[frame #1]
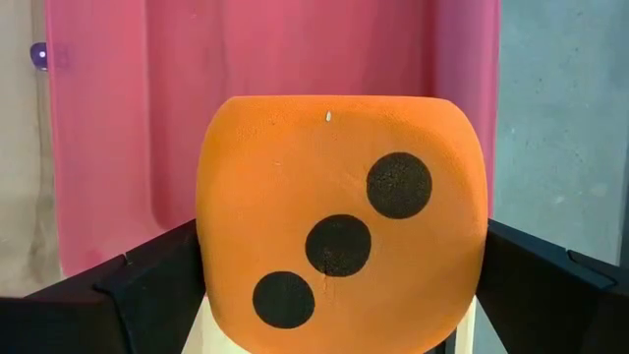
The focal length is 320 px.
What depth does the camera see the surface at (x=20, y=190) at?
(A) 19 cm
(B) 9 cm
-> A
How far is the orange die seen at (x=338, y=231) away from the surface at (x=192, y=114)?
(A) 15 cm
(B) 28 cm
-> A
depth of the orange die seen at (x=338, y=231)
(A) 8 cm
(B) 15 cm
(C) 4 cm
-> A
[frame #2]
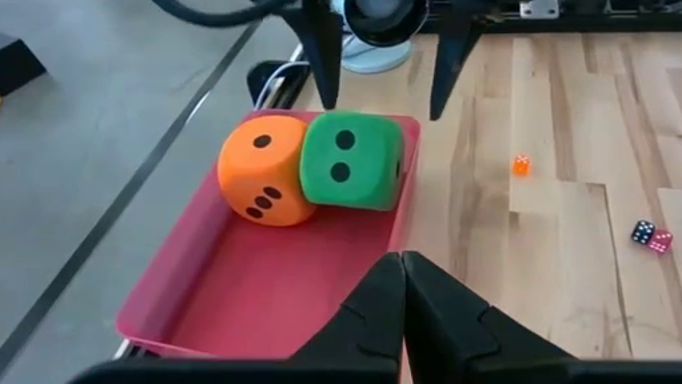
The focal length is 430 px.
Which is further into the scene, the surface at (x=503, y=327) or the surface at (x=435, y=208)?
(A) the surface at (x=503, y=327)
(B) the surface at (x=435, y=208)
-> B
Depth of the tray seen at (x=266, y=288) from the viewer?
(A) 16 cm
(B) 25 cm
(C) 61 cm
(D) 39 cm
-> D
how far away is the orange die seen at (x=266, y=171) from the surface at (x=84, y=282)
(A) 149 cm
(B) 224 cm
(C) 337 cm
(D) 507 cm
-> A
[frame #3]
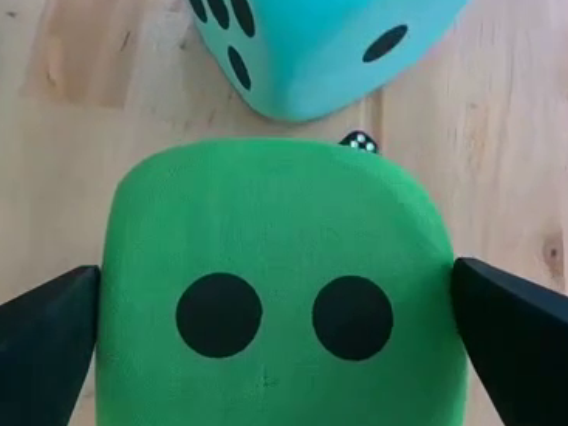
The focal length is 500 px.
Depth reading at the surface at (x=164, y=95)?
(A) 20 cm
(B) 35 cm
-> A
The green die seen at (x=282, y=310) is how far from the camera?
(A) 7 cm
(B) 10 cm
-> B
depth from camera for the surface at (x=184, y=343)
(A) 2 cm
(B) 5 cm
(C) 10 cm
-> C
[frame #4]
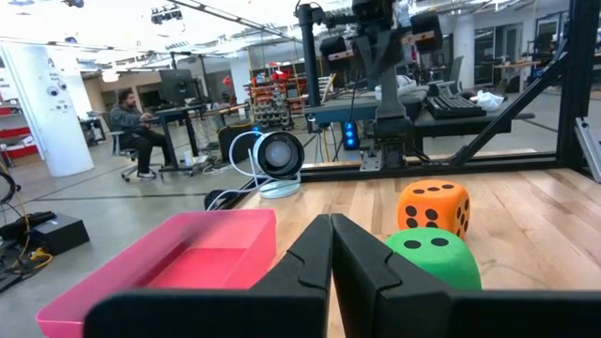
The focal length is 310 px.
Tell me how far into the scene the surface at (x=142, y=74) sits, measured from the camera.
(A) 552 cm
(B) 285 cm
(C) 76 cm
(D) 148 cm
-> A
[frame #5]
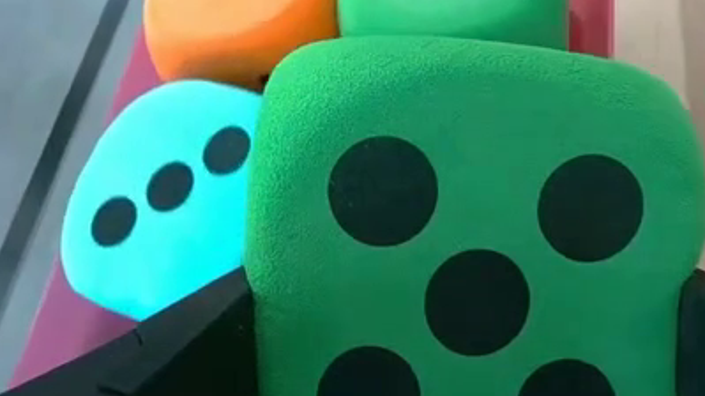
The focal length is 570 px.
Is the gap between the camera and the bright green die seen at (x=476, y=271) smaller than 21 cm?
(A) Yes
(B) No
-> A
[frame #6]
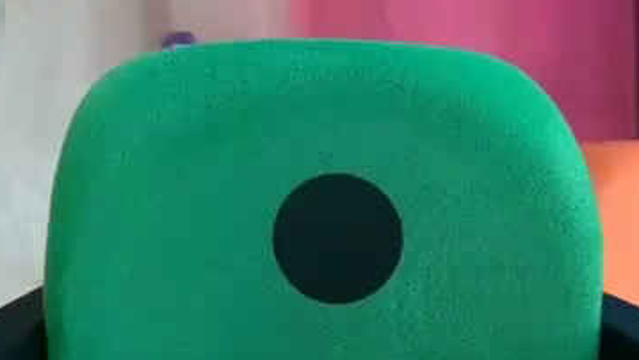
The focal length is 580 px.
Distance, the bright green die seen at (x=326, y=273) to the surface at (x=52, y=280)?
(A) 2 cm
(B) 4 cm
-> B
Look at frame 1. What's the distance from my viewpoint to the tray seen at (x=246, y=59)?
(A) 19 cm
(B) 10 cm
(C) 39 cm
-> A
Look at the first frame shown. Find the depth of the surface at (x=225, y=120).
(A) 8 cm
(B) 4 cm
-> A
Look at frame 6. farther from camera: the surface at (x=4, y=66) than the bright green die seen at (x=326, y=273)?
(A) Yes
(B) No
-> A
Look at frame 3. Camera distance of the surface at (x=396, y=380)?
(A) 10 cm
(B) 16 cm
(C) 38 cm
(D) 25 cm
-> A
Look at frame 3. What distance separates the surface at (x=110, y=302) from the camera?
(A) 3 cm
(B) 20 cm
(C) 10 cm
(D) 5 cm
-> C
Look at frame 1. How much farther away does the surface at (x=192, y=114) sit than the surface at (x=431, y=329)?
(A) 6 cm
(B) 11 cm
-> B
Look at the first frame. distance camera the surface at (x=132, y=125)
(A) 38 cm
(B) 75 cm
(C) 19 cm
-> C
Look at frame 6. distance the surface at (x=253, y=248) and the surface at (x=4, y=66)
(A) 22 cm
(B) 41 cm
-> A
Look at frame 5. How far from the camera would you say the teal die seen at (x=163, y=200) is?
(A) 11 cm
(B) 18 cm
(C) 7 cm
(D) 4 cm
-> B
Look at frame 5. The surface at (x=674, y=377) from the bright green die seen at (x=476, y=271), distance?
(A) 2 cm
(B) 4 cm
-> B
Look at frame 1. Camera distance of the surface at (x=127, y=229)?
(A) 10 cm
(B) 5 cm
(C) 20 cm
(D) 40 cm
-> C
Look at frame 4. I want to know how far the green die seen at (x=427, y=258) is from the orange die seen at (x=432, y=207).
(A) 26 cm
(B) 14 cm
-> B
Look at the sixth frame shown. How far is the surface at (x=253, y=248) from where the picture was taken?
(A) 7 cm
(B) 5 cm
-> A
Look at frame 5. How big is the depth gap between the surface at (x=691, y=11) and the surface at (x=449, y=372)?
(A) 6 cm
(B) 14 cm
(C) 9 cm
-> B
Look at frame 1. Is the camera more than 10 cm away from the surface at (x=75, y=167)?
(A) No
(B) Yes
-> B
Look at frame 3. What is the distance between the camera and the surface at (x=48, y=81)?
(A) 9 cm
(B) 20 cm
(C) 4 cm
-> B
